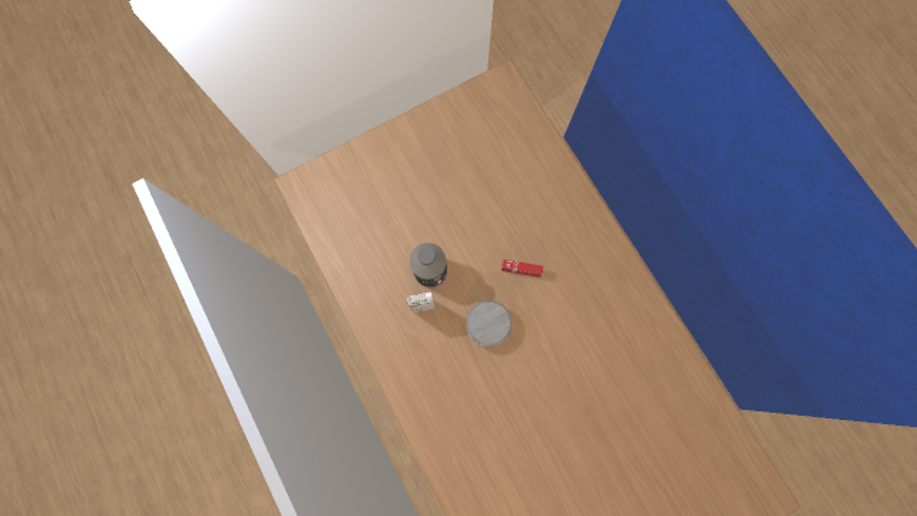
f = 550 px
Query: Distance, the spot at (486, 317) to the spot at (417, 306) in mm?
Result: 134 millimetres
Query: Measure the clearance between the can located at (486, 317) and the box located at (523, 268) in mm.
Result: 65 millimetres
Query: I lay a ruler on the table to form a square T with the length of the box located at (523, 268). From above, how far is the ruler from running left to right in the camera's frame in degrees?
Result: 80 deg
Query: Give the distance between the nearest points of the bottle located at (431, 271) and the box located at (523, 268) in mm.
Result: 106 millimetres
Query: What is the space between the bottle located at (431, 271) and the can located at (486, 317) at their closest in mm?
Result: 78 millimetres
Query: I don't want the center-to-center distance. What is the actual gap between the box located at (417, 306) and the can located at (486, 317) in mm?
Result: 64 millimetres
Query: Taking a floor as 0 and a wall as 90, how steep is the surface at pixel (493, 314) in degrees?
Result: 0 deg
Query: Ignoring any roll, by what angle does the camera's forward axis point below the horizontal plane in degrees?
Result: 77 deg
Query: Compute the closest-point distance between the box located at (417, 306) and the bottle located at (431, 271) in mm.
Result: 26 millimetres
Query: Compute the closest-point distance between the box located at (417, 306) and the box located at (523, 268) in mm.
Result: 144 millimetres
